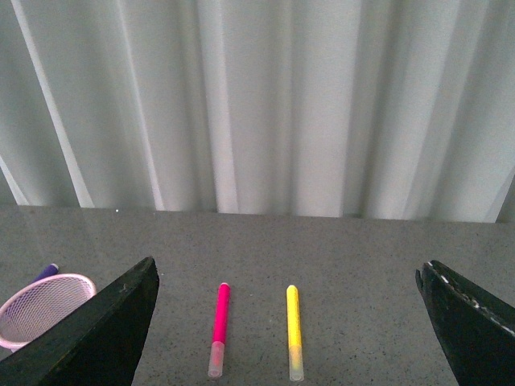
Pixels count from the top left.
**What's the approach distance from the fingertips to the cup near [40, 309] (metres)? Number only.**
0.165

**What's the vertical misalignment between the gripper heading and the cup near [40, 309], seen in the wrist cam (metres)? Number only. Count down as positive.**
0.214

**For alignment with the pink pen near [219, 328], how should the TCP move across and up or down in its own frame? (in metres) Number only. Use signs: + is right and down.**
(-0.057, 0.276)

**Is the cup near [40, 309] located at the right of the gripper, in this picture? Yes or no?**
no

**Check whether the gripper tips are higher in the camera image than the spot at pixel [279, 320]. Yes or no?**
yes

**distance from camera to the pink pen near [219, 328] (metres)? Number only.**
0.403

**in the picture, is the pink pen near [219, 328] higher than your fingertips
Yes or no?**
no

